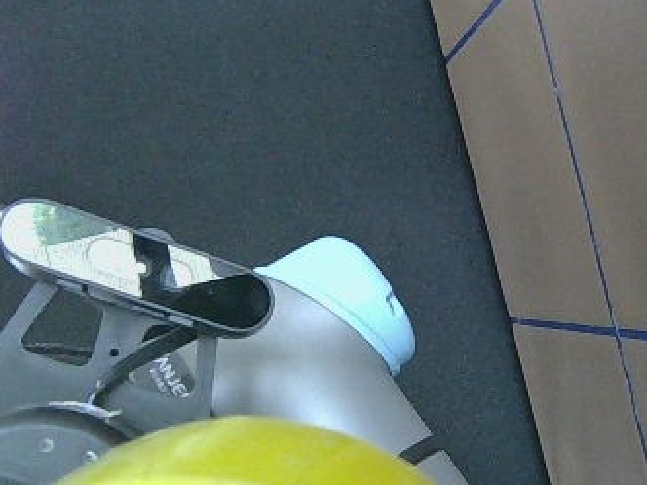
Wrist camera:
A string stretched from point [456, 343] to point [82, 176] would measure 0.6m.
